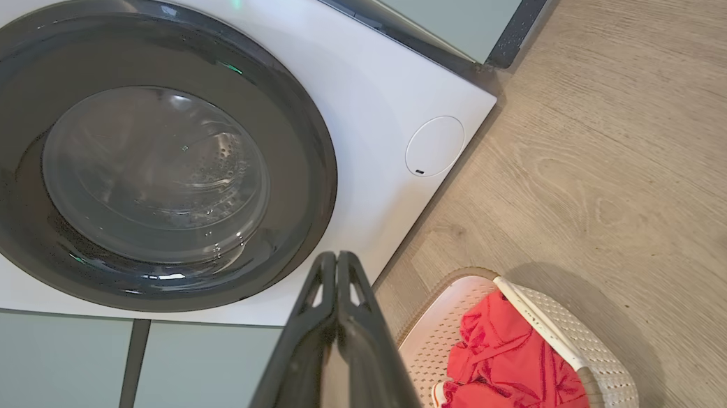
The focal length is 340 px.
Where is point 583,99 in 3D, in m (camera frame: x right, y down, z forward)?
(0.311, -0.149, 0.511)

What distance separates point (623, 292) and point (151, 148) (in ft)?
2.08

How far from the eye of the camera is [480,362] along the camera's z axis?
1.533ft

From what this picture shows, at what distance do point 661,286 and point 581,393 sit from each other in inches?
5.75

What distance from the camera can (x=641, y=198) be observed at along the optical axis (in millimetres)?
428

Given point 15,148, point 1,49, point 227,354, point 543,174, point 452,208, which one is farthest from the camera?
point 227,354

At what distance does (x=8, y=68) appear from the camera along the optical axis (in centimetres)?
32.5

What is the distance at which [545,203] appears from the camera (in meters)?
0.53

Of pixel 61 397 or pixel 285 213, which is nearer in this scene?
pixel 285 213

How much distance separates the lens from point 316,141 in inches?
18.78

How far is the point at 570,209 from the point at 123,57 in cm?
59.4

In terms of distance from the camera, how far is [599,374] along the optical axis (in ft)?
1.05

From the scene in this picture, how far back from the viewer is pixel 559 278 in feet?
1.59

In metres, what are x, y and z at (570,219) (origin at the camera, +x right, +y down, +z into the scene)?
(0.280, 0.021, 0.492)

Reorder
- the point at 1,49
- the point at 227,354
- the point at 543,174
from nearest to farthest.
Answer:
the point at 1,49, the point at 543,174, the point at 227,354

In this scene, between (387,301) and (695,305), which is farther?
(387,301)

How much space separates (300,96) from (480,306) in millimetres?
365

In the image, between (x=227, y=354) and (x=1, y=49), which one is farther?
(x=227, y=354)

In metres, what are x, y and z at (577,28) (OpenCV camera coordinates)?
(0.324, -0.268, 0.541)

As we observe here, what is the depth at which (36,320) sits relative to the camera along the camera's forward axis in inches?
21.22

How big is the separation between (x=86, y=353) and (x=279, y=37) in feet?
2.30

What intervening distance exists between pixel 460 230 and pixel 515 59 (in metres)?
0.32

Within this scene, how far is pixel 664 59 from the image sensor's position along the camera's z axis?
436 mm
